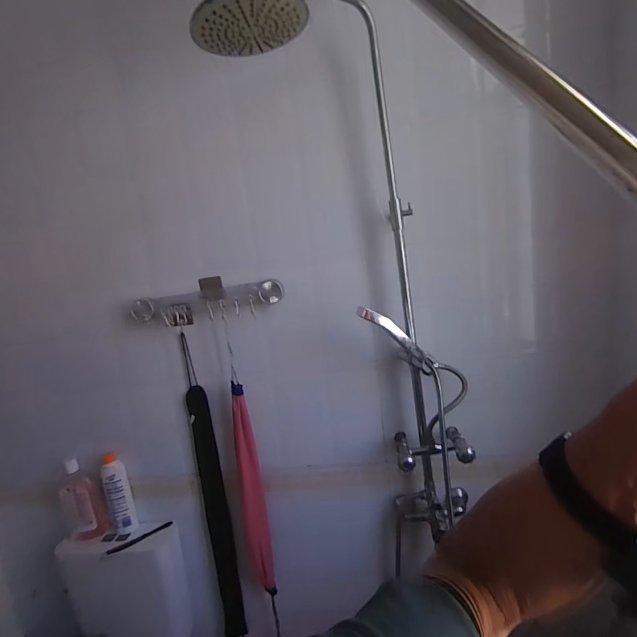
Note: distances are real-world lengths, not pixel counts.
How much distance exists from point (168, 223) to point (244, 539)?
3.049 ft

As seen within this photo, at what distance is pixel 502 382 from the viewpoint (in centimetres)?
98.3

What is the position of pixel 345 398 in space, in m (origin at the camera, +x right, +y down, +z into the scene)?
(0.075, 0.222, 1.031)

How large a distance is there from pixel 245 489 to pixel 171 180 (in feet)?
2.83

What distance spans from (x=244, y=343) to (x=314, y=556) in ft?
2.23

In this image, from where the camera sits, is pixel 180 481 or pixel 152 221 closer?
pixel 152 221

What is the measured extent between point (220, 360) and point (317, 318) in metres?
0.29

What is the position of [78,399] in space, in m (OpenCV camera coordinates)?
(-0.848, 0.285, 1.313)

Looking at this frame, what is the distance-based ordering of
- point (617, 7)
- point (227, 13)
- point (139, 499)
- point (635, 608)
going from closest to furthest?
1. point (635, 608)
2. point (227, 13)
3. point (617, 7)
4. point (139, 499)

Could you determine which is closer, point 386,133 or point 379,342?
point 386,133

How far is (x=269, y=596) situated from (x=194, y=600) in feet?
0.80

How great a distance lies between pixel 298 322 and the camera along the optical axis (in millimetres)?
1003

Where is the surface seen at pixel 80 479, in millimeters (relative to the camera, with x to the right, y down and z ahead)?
(-699, 472, 1089)

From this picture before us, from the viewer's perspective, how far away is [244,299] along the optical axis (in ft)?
3.18

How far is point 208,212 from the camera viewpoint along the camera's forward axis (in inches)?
39.39

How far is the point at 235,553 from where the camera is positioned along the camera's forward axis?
112.4cm

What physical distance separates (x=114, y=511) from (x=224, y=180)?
1.00 m

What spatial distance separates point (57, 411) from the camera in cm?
132.7

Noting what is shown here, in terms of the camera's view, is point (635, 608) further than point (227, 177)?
No

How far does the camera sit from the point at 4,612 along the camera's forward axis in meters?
1.11

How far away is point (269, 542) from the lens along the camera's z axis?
107.6 centimetres

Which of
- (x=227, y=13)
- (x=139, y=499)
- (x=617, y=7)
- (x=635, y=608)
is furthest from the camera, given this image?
(x=139, y=499)

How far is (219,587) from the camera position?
114.5 centimetres
